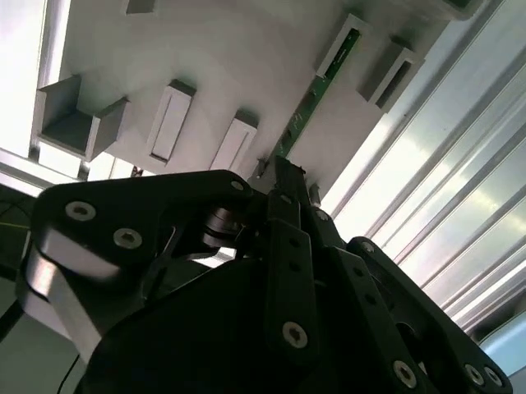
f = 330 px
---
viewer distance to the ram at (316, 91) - 201 mm
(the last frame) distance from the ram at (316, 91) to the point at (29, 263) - 173 mm
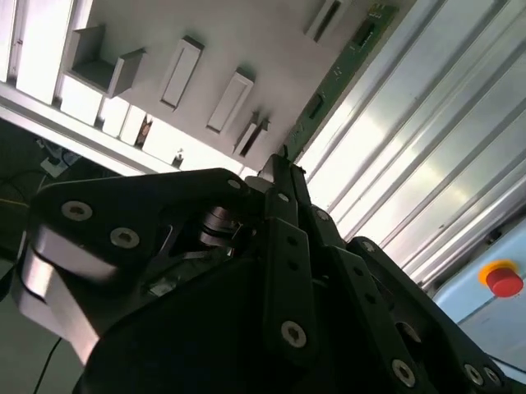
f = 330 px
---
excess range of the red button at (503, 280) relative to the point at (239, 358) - 251 mm
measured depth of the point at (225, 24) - 249 mm
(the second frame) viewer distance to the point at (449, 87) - 273 mm
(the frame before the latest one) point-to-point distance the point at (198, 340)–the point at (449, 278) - 314 mm
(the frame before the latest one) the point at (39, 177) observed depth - 270 mm
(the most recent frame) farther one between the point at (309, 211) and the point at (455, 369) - the point at (309, 211)
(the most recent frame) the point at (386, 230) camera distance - 354 mm
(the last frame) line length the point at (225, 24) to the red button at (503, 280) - 347 mm
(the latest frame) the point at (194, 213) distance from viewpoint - 103 mm
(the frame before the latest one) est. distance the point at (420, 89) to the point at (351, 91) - 48 mm
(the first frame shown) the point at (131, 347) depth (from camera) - 56 mm
